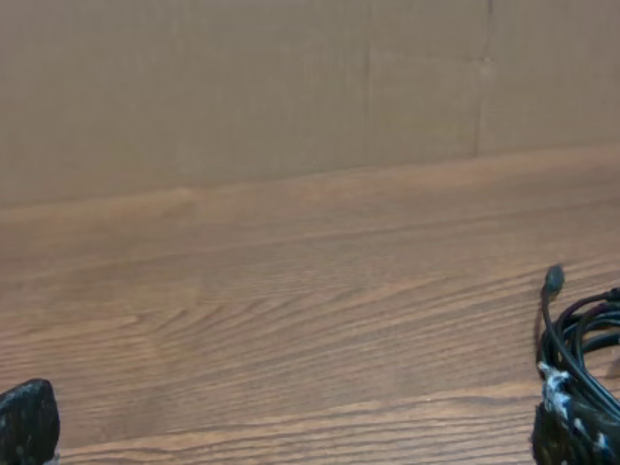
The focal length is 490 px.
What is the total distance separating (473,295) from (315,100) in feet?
1.032

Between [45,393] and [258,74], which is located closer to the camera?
[45,393]

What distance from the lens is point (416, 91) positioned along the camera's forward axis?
60.1 centimetres

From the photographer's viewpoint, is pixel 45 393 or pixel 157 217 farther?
pixel 157 217

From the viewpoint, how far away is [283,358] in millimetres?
342

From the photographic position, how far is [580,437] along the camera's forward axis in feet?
0.266

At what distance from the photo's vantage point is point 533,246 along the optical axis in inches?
17.71

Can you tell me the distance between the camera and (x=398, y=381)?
319 mm

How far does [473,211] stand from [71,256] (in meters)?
0.413

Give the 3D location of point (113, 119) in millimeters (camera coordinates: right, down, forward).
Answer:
(-230, -132, 568)

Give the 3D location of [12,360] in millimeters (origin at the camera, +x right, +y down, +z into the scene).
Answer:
(-221, 95, 357)

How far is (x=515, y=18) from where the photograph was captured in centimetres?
57.8

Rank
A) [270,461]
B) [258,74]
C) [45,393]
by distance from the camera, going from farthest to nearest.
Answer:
[258,74] → [270,461] → [45,393]

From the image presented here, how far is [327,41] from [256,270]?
11.32 inches

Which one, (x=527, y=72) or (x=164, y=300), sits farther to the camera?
(x=527, y=72)

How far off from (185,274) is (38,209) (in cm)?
26.7

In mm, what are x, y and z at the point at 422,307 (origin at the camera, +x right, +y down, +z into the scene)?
(87, 59, 382)

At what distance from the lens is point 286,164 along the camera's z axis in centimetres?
62.2

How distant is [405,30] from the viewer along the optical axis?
0.568 m

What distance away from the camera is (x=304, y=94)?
585 mm

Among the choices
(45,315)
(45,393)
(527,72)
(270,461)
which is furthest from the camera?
(527,72)

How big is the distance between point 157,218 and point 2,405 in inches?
19.04

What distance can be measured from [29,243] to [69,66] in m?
0.199
